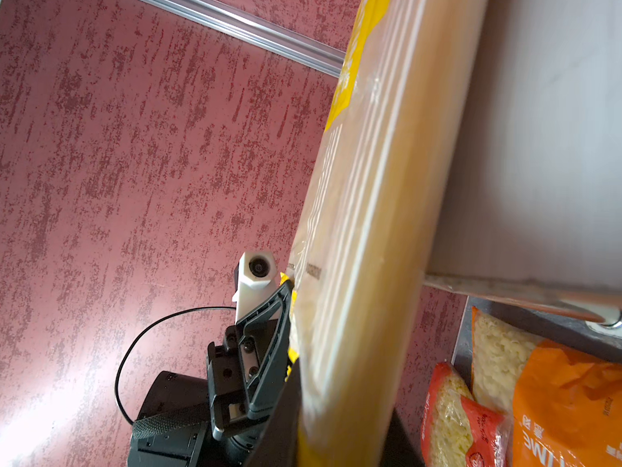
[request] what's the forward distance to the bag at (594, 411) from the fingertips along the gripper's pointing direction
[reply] 9.7 cm forward.
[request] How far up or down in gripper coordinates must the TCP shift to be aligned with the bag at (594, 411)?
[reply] Move the gripper 19.8 cm down.
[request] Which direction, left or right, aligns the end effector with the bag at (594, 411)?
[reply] Going by the photo, right.
